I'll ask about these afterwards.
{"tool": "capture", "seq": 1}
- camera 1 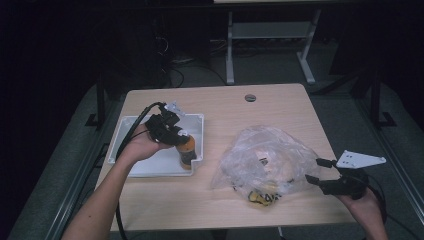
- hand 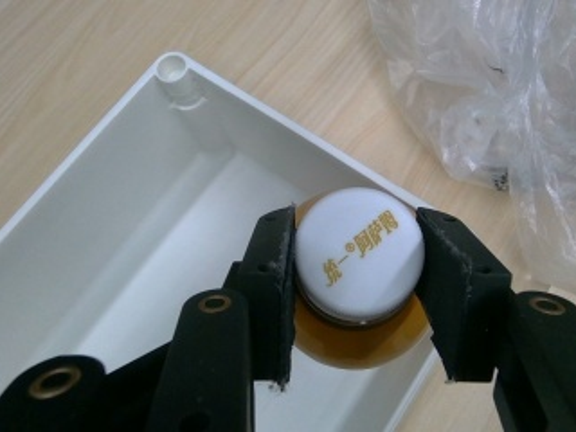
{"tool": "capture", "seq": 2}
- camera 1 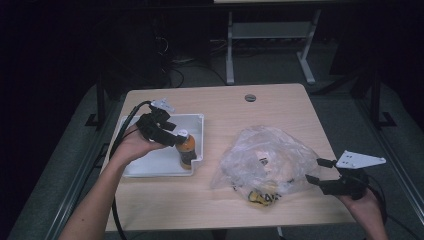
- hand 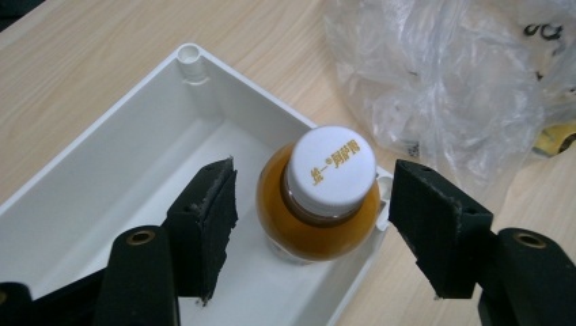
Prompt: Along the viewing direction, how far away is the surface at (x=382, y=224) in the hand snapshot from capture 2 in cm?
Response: 18.1 centimetres

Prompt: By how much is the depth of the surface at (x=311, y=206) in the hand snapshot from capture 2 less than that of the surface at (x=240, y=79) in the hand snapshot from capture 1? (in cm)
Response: 19.8 centimetres

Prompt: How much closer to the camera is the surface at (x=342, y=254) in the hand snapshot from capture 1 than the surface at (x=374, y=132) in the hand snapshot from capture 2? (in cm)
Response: 18.4 centimetres

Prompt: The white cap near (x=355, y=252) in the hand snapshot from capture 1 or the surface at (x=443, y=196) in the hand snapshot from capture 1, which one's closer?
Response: the white cap near (x=355, y=252) in the hand snapshot from capture 1

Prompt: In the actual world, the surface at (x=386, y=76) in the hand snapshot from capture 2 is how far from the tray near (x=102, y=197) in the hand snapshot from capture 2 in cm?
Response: 26.7 centimetres

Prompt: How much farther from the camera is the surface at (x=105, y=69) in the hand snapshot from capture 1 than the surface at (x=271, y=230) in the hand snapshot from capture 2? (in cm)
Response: 18.5 centimetres

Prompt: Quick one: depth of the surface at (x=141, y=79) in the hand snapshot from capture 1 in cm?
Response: 21.4 centimetres

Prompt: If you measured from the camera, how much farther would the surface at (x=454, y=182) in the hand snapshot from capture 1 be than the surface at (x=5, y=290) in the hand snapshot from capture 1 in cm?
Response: 4.1 centimetres

